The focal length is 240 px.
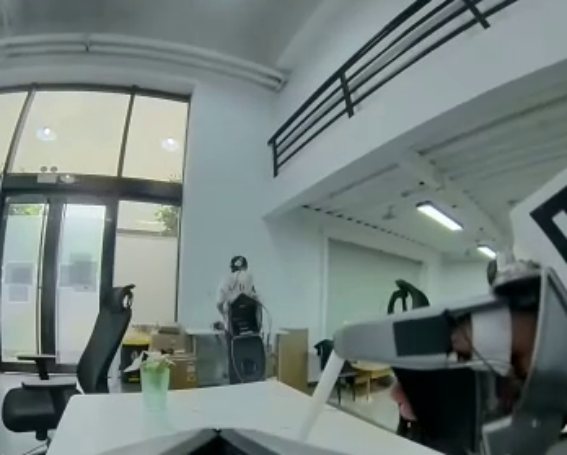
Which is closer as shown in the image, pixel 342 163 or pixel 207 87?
pixel 342 163

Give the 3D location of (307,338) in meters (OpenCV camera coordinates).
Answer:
(0.425, 1.654, 3.583)

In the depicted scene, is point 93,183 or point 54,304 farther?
point 93,183

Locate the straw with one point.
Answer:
(326, 379)

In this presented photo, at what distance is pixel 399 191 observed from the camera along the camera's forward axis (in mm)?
3396

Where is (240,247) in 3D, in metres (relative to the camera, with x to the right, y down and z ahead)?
(-0.591, 0.261, 3.439)

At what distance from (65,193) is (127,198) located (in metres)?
0.888

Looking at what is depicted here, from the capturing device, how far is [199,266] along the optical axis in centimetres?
308.6

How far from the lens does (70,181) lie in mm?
2612

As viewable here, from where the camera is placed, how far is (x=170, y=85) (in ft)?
12.199

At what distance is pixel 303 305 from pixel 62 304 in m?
3.506

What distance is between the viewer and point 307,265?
3.954 metres

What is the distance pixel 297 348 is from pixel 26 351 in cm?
389.5

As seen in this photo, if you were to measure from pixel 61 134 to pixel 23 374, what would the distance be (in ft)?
11.524

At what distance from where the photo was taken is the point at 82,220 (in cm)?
262.5

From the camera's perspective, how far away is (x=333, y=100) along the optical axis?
3094 mm

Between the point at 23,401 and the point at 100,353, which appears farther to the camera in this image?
the point at 100,353

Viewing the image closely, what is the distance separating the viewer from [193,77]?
379.1 cm
